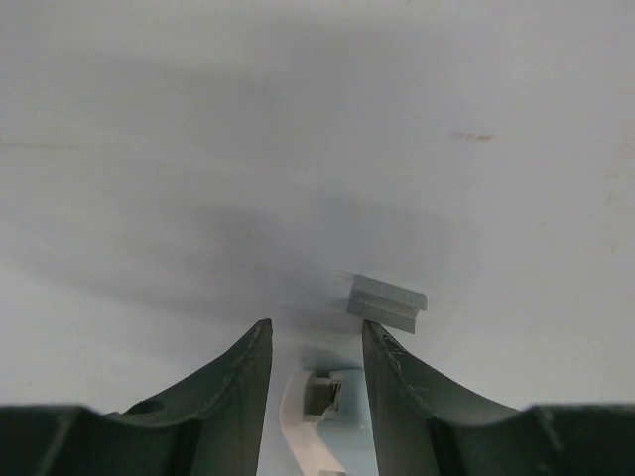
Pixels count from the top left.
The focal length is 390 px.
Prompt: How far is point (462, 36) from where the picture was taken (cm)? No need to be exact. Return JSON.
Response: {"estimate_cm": 9}

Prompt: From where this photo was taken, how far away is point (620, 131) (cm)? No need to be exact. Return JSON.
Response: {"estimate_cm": 9}

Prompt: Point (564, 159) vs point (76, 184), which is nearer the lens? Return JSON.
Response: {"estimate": "point (564, 159)"}

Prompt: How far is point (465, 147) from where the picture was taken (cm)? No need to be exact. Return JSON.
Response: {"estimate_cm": 10}

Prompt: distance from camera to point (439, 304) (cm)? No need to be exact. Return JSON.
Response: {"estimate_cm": 13}

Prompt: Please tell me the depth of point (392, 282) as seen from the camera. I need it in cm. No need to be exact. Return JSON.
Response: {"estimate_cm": 13}

